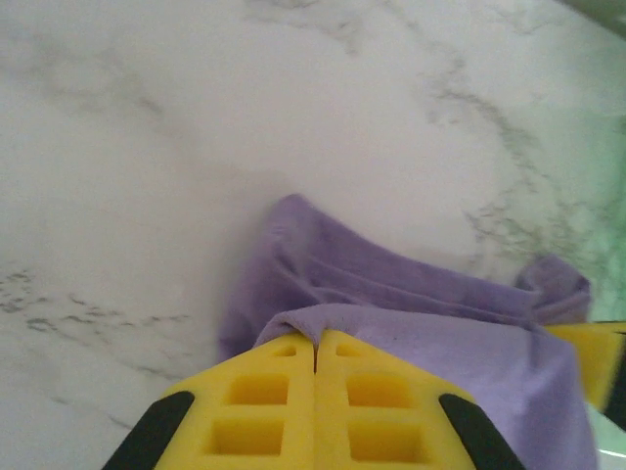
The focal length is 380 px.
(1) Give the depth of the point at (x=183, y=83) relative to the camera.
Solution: 0.108 meters
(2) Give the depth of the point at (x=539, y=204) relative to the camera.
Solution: 0.217 meters
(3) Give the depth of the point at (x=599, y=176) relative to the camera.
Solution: 0.264 meters
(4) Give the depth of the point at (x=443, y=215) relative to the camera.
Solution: 0.170 meters
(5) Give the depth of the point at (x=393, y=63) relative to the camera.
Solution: 0.154 meters
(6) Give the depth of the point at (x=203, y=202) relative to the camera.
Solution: 0.110 meters
